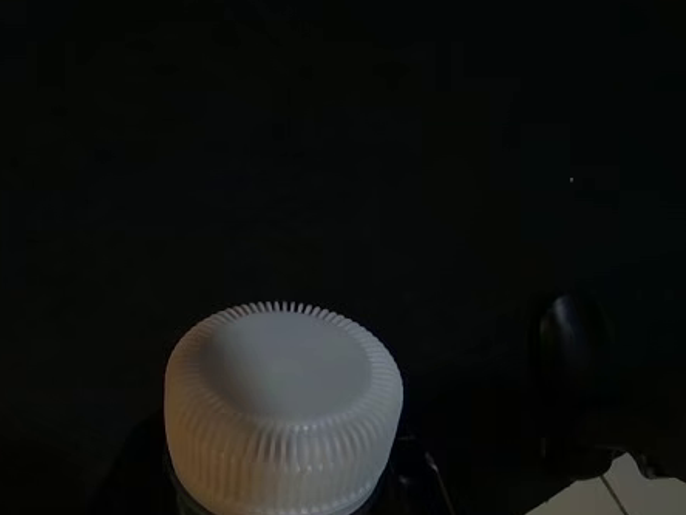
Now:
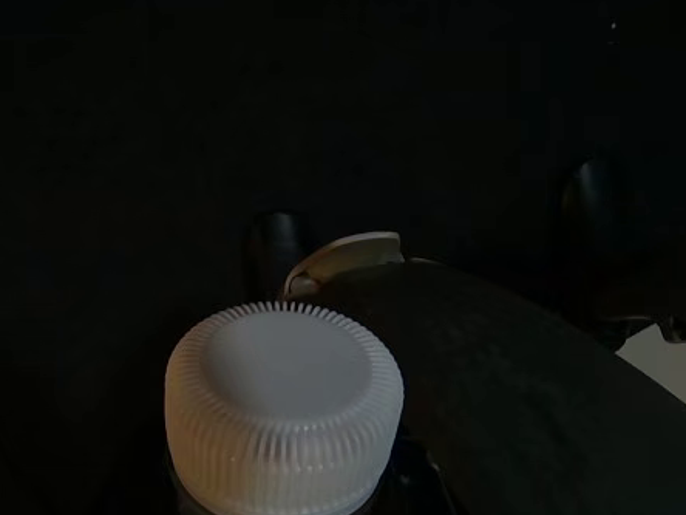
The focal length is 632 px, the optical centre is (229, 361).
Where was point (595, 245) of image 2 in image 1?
[567, 373]
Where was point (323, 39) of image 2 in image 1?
[304, 193]
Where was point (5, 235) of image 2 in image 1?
[16, 374]
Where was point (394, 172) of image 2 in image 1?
[376, 306]
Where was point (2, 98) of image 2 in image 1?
[15, 252]
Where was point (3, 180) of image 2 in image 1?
[16, 324]
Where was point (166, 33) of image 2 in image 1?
[162, 192]
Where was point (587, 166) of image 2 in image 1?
[561, 301]
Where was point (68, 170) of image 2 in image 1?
[75, 314]
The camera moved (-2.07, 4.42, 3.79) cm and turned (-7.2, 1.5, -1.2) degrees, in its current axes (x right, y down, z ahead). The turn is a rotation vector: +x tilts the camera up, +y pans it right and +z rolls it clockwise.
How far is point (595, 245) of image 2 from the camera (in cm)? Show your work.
Same point in image 1: (567, 373)
Lens distortion: small
Corrected for the turn = (567, 373) rotated by (7.2, -1.5, 1.2) degrees = (548, 301)
Shift in y = 301 − 245 = 56 px
Pixels from centre = 301 − 361 = -60 px
Depth = (focal length × move down − pixels from centre × move ahead) / shift = (632 × 4.42 − (-60) × 3.79) / 56 = (2793.44 − (-227.4)) / 56 = 3020.84 / 56 = 53.9 cm
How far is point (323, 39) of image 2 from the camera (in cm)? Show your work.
Same point in image 1: (304, 193)
Lens distortion: small
Corrected for the turn = (304, 193) rotated by (7.2, -1.5, 1.2) degrees = (295, 107)
Shift in y = 107 − 39 = 68 px
Pixels from centre = 107 − 361 = -254 px
Depth = (focal length × move down − pixels from centre × move ahead) / shift = (632 × 4.42 − (-254) × 3.79) / 68 = (2793.44 − (-962.66)) / 68 = 3756.1 / 68 = 55.2 cm
